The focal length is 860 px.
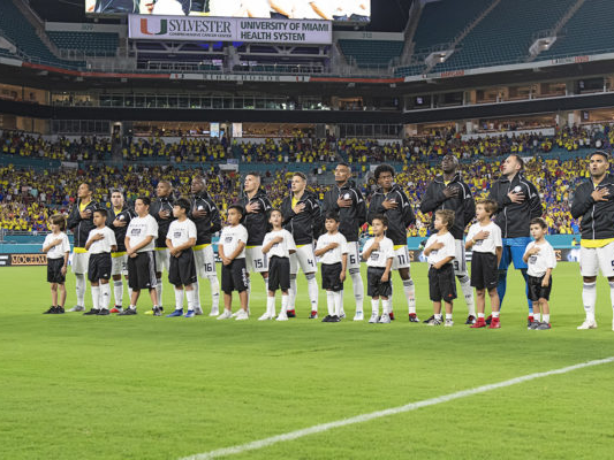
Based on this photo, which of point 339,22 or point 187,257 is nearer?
point 187,257

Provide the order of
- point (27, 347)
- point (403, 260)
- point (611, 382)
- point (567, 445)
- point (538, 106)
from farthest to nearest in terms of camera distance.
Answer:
point (538, 106) → point (403, 260) → point (27, 347) → point (611, 382) → point (567, 445)

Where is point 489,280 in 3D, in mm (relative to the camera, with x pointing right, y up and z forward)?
(2591, -713, 12177)

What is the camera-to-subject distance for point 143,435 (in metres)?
5.59

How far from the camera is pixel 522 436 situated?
18.0 ft

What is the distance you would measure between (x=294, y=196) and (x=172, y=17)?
50.7 meters

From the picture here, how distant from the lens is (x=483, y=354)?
931cm

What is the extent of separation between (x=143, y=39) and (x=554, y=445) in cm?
6114

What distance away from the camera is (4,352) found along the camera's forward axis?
9998 mm

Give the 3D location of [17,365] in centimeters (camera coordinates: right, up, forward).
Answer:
(-298, -139, 890)

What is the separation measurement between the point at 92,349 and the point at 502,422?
5872 millimetres

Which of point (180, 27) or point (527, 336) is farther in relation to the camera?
point (180, 27)

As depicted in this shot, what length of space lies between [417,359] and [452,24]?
62051 millimetres

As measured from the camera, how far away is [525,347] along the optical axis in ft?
32.4

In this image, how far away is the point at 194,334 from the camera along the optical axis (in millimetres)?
11989

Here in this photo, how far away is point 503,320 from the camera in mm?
13551

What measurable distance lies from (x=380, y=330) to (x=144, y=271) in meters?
5.09

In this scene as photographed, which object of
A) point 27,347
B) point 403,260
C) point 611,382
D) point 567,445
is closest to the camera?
point 567,445

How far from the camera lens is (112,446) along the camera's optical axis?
5.30 m

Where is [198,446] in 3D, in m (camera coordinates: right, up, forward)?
(-0.66, -1.33, 5.27)

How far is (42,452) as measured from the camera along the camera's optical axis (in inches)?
205

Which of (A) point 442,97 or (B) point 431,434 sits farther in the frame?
(A) point 442,97

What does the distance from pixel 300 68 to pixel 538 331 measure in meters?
55.3
